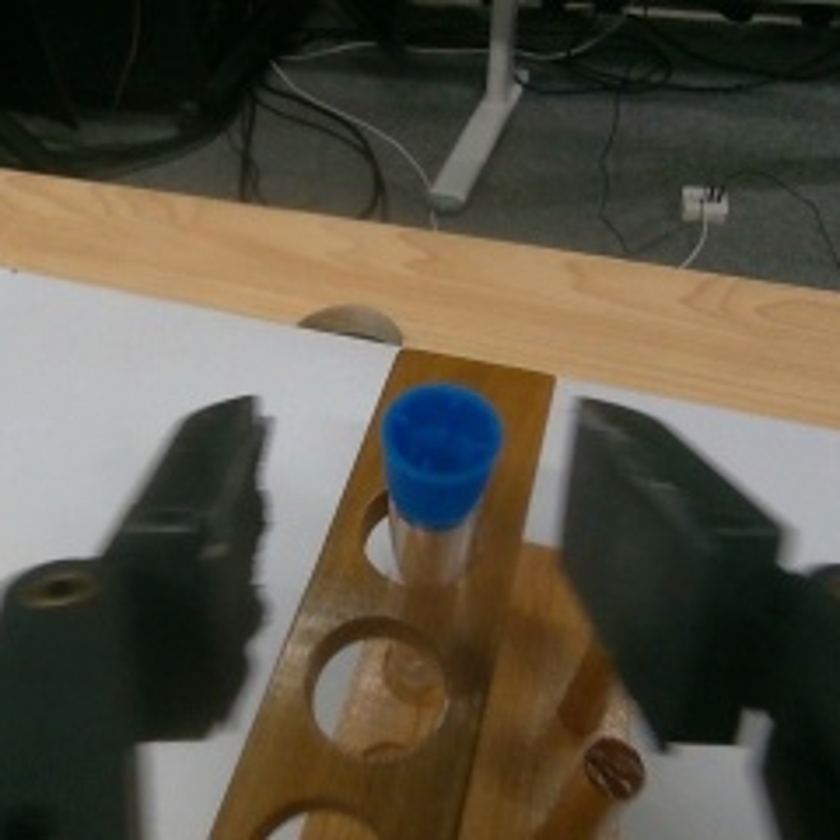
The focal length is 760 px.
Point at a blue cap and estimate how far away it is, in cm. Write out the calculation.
Location: (439, 428)
Opposite edges: (442, 386), (442, 526)
Apparent size = 526 - 386 = 140 px
True size ≈ 2.0 cm
Depth = focal length × true size / apparent size = 760 × 2.0 / 140 = 10.9 cm
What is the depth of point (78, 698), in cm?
5.4
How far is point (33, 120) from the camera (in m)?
1.471
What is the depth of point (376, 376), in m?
0.282
